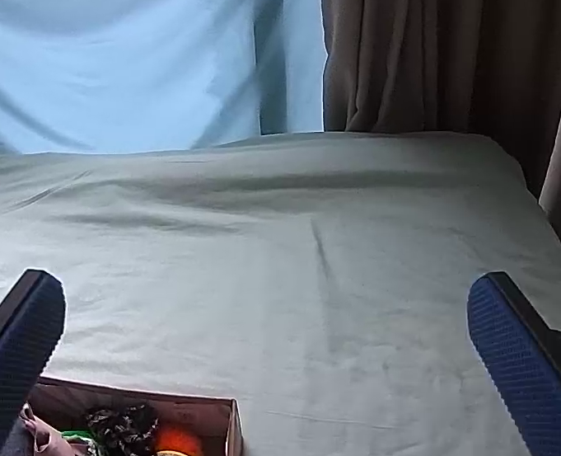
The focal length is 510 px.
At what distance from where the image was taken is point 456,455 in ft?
1.726

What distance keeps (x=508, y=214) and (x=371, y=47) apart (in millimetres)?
377

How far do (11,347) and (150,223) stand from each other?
76.1 centimetres

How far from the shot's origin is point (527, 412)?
0.092 meters

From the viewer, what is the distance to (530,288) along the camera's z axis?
2.259ft

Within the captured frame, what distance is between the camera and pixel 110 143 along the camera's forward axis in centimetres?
119.6

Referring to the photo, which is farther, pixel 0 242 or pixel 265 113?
pixel 265 113

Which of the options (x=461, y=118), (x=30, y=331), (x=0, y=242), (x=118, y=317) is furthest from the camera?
(x=461, y=118)

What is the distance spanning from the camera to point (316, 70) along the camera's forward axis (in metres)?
1.078

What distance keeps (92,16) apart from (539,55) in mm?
949

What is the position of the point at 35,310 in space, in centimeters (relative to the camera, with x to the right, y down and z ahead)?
(-5.2, 2.0, 10.0)

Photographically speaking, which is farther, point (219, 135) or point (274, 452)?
point (219, 135)

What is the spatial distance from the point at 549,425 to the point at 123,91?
1156 millimetres

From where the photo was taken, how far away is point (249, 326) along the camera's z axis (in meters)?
0.689

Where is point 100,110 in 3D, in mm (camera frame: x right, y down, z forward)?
(-431, -270, 1134)

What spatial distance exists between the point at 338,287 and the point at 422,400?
0.212 meters

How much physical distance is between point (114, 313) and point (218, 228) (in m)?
0.224

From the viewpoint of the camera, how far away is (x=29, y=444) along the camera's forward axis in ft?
1.541

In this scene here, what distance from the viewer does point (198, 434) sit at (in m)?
0.557

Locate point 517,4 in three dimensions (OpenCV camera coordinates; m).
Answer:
(0.465, -0.408, 0.829)

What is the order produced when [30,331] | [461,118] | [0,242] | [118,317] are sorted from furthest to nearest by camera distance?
[461,118] → [0,242] → [118,317] → [30,331]

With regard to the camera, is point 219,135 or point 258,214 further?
point 219,135

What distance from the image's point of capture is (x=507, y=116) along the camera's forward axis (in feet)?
3.233
